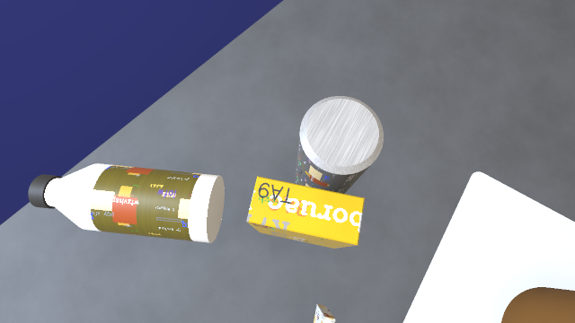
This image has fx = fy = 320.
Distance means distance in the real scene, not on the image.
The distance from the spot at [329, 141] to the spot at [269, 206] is 2.2 inches.
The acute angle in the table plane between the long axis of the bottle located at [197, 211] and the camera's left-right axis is 6°.
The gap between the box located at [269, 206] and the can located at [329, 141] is 0.3 inches.
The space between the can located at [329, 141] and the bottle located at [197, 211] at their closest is 2.7 inches.
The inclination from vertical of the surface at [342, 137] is 90°.
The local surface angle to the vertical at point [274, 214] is 90°.
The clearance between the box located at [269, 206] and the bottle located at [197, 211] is 1.5 inches.
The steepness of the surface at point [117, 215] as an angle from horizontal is 34°.
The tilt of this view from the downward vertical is 16°.
